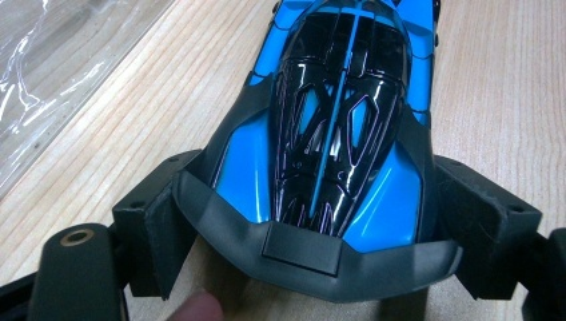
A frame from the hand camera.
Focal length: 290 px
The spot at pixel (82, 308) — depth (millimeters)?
Roughly 45 millimeters from the viewpoint.

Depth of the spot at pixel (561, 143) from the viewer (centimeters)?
Approximately 11.7 centimeters.

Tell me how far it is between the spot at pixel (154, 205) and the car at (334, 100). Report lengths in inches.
About 2.0 inches.

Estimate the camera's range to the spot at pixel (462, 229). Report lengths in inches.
Somewhere near 2.8 inches.

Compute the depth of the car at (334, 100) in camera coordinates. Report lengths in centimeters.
Looks like 7.5 centimeters.

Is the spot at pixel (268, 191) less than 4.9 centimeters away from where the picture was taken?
Nope

